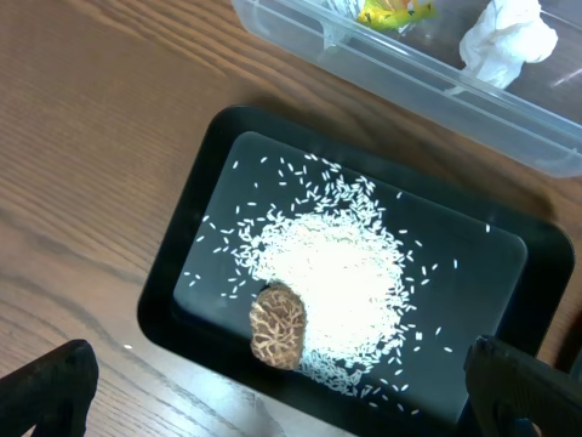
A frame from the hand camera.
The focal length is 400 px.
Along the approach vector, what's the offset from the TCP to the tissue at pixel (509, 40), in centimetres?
That'd be 23.3 cm.
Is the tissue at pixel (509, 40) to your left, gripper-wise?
no
